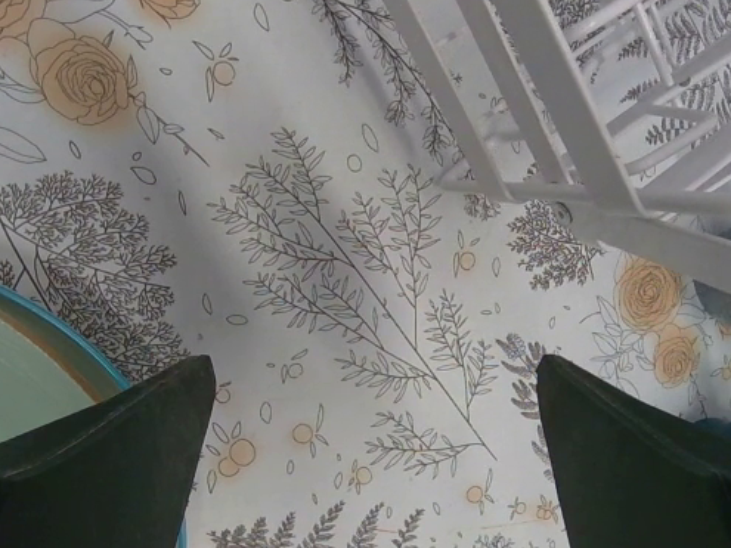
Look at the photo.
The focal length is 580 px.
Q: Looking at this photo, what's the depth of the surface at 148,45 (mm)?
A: Estimated at 193 mm.
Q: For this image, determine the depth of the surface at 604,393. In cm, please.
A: 11.1 cm, roughly.
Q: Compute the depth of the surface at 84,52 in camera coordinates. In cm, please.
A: I'd say 18.8 cm.
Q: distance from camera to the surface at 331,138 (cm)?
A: I'd say 21.6 cm.
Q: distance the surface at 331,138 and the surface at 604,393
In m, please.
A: The distance is about 0.141 m.
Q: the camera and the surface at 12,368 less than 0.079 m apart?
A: No.
